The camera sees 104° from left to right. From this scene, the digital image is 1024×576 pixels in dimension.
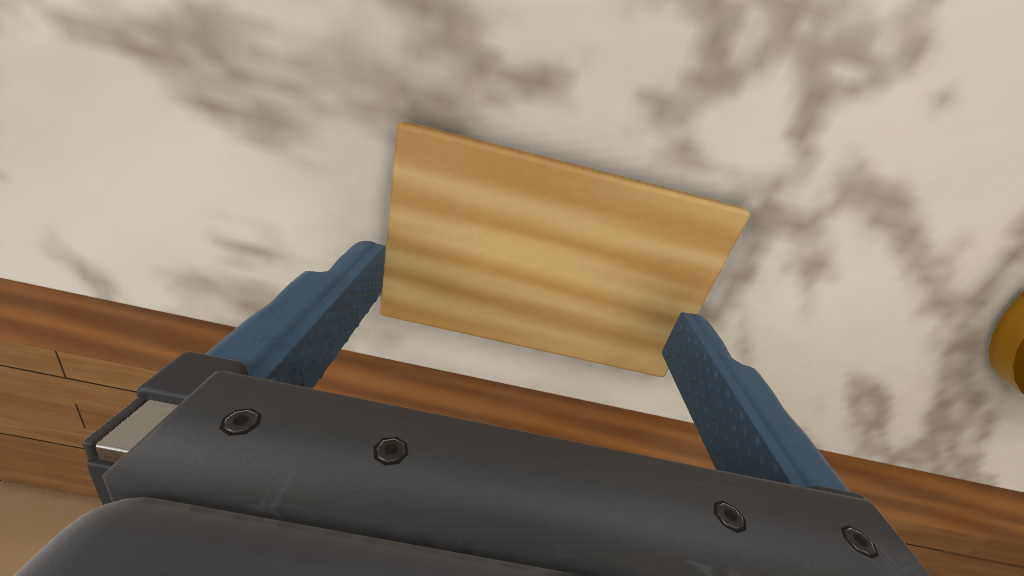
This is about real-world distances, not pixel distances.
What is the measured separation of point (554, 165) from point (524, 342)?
0.076 meters

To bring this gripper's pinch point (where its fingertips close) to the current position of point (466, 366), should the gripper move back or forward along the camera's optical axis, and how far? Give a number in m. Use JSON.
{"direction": "forward", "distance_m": 0.041}

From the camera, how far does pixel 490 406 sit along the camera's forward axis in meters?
0.218

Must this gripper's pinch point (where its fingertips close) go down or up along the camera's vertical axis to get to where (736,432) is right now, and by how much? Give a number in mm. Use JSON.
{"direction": "down", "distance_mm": 33}

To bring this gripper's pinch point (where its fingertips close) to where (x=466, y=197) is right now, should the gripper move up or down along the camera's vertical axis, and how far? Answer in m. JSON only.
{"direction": "up", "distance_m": 0.038}

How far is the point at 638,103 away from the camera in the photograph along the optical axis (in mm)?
137

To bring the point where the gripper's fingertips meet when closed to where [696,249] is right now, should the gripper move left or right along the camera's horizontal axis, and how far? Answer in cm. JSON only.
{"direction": "right", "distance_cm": 6.3}

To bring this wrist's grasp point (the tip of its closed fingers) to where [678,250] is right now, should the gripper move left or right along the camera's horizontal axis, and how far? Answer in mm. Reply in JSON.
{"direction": "right", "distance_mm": 56}

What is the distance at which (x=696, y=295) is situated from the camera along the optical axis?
6.34 inches

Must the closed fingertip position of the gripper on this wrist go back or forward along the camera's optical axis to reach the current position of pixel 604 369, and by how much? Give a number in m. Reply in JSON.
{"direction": "forward", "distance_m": 0.038}

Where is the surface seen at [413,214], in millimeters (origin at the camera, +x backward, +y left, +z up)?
(-151, 37, 28)

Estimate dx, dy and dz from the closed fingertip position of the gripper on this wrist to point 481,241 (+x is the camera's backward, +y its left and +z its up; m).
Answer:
(-0.002, 0.019, 0.023)

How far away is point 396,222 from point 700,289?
12.2cm

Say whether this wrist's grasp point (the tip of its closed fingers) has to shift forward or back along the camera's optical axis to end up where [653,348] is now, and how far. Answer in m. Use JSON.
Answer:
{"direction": "forward", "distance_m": 0.021}

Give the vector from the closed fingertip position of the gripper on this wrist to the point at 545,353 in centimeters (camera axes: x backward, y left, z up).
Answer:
(-3.5, -0.9, -2.5)

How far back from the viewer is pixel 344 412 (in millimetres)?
60

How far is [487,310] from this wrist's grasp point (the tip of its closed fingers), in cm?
2.4

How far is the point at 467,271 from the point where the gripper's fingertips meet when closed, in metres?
0.029

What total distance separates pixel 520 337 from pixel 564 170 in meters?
0.073

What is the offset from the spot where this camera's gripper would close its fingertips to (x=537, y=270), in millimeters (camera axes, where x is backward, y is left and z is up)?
(-7, -3, 12)
